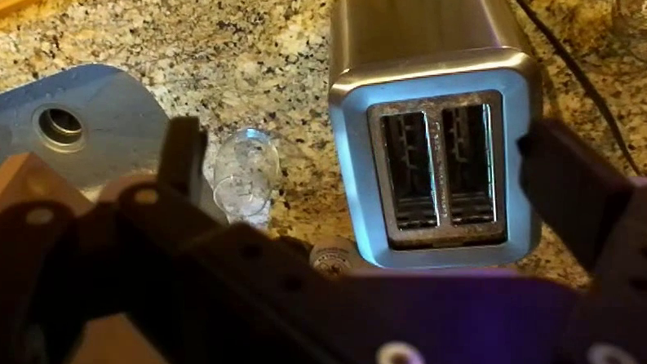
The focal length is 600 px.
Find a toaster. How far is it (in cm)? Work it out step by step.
Pixel: (436, 98)
Opposite edges: (331, 121), (540, 113)
Span in the image = sqrt((540 - 331)**2 + (121 - 113)**2) = 209 px
Physical span ~ 18.2 cm
Distance from the camera = focal length * physical span / span in the image = 600 * 18.2 / 209 = 52.2 cm
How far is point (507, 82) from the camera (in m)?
0.511
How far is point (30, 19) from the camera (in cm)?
79.4
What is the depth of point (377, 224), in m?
0.624
